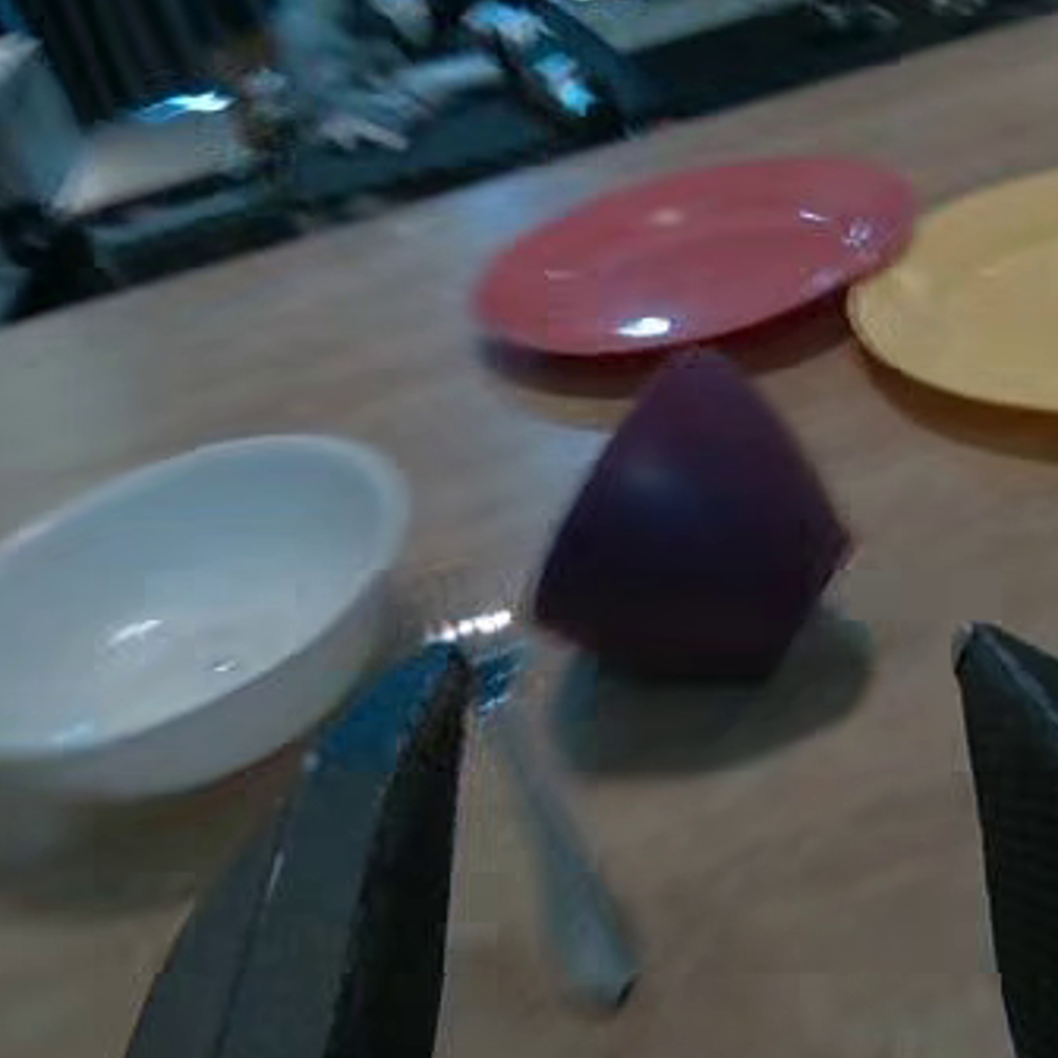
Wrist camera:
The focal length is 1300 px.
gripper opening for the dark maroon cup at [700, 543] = 6.6 centimeters
